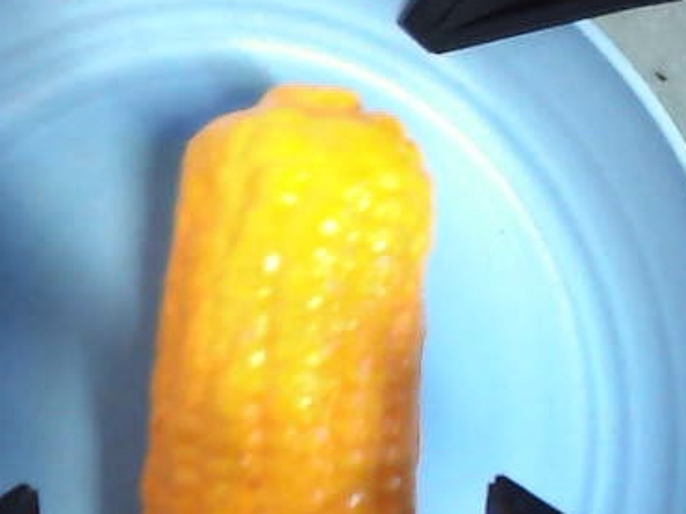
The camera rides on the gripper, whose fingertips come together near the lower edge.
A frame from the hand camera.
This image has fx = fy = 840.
Would the hand remain short of the cob @ (280, 451) following a 2 in forward move along its axis? Answer in JSON.
=> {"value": false}
